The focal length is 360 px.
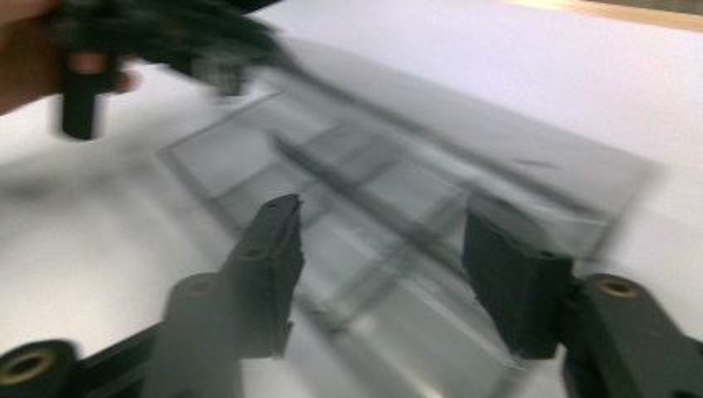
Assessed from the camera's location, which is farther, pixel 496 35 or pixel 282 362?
pixel 496 35

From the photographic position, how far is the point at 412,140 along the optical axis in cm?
23.7

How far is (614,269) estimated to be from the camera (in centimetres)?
15.7

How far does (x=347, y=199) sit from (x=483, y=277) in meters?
0.13

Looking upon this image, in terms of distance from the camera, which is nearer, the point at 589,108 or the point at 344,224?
the point at 344,224

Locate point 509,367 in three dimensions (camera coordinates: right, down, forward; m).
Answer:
(0.059, 0.063, 0.133)

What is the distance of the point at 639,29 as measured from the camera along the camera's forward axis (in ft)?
0.99

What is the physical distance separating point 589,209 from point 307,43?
0.999 ft

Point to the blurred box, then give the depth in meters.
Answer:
[398, 191], 0.205 meters

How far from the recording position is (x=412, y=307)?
0.506 feet

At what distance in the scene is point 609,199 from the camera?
184 millimetres

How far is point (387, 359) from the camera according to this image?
0.460ft

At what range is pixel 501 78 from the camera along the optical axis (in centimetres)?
27.8

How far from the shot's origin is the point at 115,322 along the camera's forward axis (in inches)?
6.64

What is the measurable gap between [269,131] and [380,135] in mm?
83

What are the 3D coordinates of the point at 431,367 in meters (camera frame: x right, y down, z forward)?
(0.031, 0.064, 0.136)

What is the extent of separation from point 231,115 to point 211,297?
0.25 metres

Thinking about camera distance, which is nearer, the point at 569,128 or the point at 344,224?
the point at 344,224
